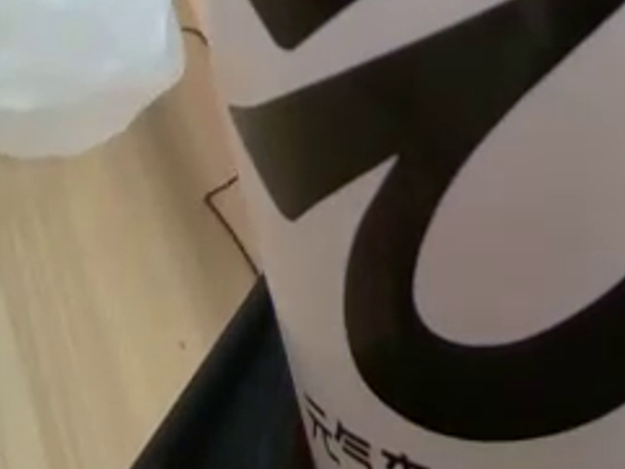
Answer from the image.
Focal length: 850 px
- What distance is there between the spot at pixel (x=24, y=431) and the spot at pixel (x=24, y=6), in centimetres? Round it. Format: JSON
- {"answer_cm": 13}
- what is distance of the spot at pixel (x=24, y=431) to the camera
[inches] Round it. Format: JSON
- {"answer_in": 10}
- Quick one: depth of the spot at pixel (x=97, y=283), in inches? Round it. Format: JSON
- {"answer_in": 13}
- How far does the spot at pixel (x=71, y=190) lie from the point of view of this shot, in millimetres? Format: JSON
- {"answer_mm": 363}
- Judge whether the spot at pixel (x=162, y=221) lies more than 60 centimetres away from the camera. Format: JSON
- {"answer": false}
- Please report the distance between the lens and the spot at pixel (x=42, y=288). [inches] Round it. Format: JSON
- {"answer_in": 12}
